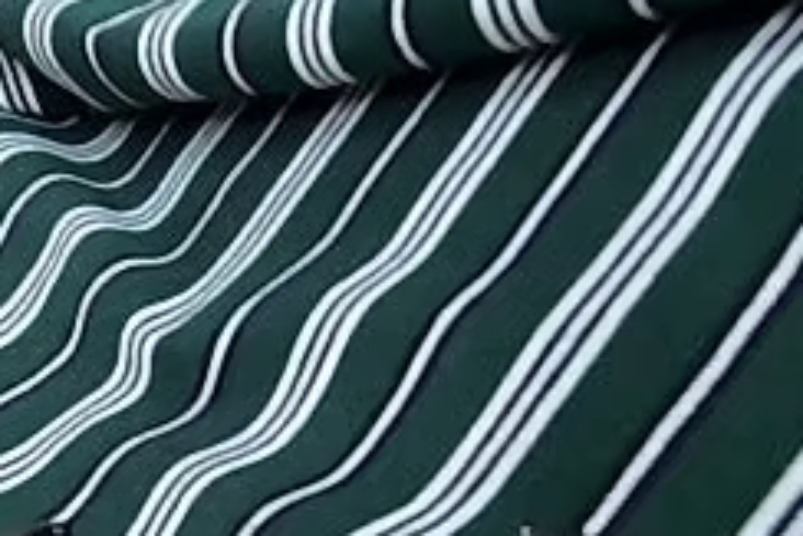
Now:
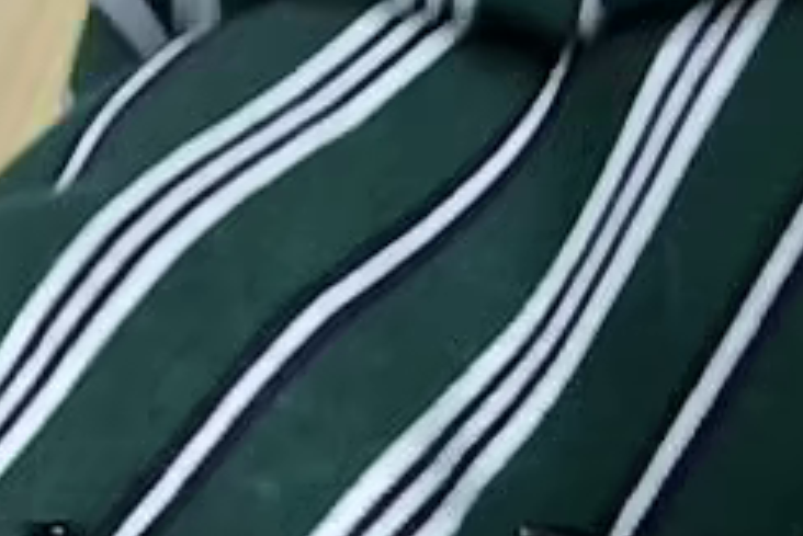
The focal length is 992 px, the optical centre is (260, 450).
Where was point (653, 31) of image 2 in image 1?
moved
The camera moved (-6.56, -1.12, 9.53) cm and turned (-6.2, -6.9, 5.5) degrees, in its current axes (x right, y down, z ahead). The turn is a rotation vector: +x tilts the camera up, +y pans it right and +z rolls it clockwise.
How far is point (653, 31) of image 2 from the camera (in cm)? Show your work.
In image 1: it moved, so can't triangulate
Estimated depth ~ 11.2 cm
